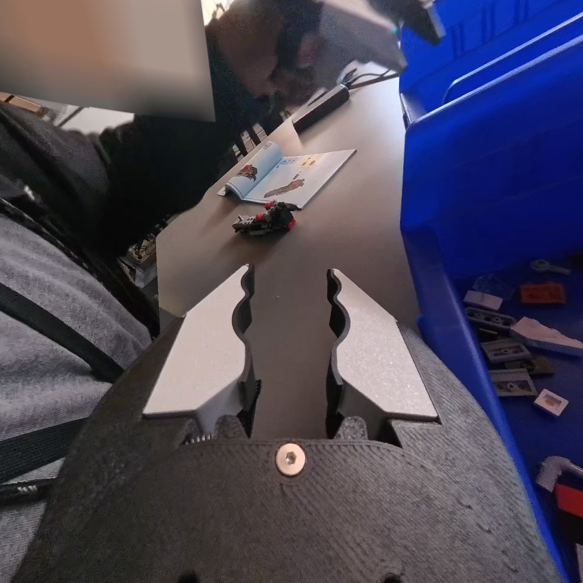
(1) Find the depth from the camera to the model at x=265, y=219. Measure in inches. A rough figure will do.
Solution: 13in
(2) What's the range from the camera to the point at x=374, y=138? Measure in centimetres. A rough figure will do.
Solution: 35cm
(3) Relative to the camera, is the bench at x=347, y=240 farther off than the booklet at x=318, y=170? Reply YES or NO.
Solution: NO
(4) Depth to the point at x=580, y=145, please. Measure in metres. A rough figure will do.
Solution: 0.10m
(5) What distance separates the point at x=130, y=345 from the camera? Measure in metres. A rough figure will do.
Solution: 0.24m
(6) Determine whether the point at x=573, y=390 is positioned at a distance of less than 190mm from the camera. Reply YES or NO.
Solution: YES
